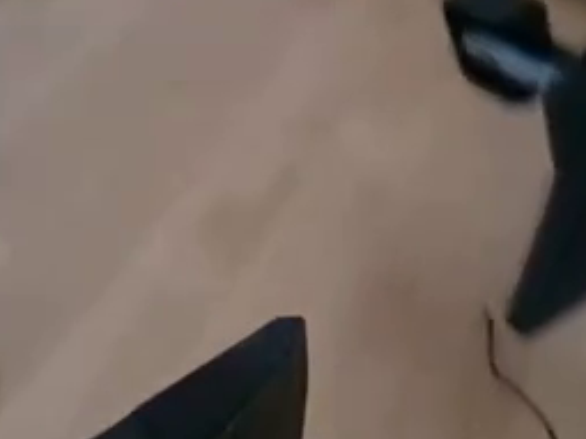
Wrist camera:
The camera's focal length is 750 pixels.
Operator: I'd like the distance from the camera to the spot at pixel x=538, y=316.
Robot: Approximately 0.229 metres
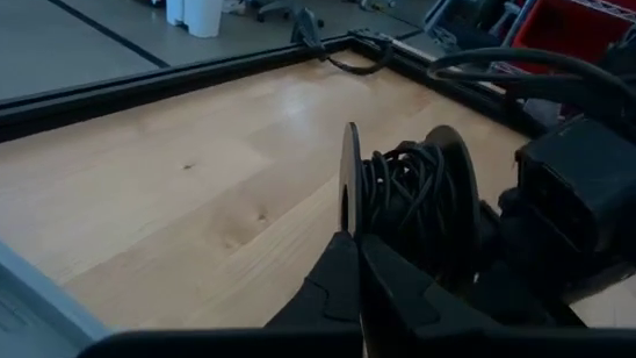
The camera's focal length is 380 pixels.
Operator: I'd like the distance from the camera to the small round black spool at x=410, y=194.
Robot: Approximately 0.125 metres
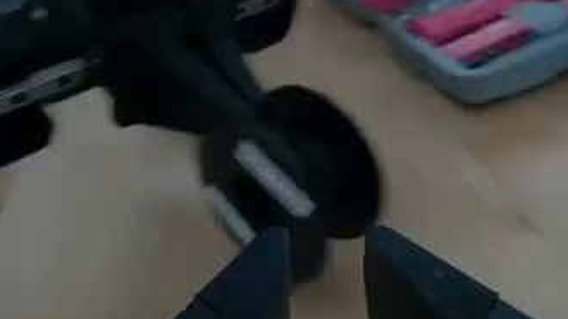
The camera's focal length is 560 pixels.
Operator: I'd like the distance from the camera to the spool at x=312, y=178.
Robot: Approximately 0.199 metres
